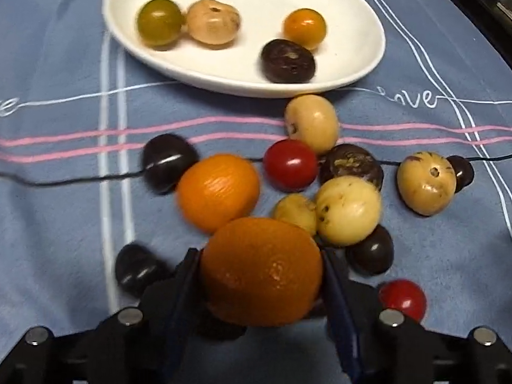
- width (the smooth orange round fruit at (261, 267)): 1.6 inches
